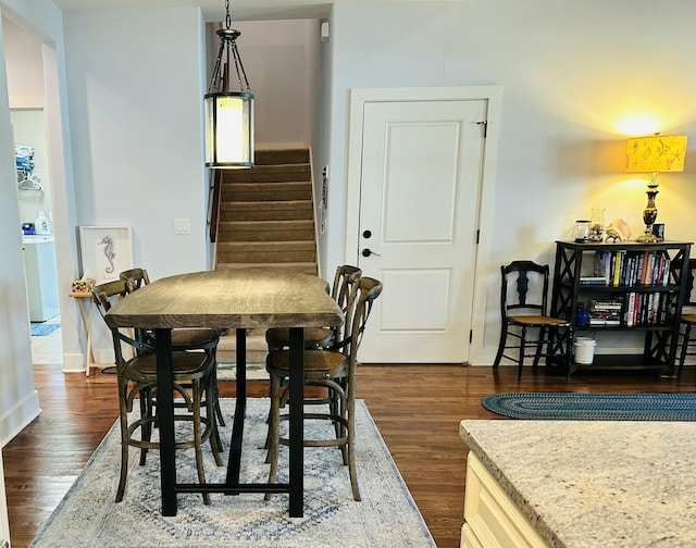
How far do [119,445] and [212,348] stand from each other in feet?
2.68

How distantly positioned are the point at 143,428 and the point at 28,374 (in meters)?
1.08

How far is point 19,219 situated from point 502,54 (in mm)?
3503

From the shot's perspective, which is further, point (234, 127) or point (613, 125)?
point (613, 125)

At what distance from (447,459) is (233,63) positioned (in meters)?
5.84

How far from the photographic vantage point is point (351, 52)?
3.54 m

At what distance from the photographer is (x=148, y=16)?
345 centimetres

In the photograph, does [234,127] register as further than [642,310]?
No

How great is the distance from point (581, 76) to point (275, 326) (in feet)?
10.8

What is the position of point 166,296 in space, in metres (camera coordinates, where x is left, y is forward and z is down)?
(0.79, 2.05, 0.10)

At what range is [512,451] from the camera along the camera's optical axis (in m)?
0.88

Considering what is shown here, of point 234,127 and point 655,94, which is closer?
point 234,127

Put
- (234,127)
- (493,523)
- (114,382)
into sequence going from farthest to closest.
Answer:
(114,382) → (234,127) → (493,523)

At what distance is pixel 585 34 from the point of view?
356 cm

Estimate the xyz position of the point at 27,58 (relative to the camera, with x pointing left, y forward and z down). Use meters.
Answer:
(2.46, 3.60, -1.66)

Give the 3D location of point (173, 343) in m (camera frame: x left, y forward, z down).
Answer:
(0.86, 2.31, 0.34)

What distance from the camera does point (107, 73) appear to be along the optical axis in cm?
350

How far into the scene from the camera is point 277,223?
5199 millimetres

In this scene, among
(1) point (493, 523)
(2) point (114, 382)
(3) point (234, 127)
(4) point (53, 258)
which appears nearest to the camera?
(1) point (493, 523)

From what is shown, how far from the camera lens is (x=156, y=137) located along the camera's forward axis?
358 centimetres

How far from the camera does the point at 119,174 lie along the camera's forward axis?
361 centimetres

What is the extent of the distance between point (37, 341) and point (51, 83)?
2.43 metres

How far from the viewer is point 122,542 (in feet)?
5.92
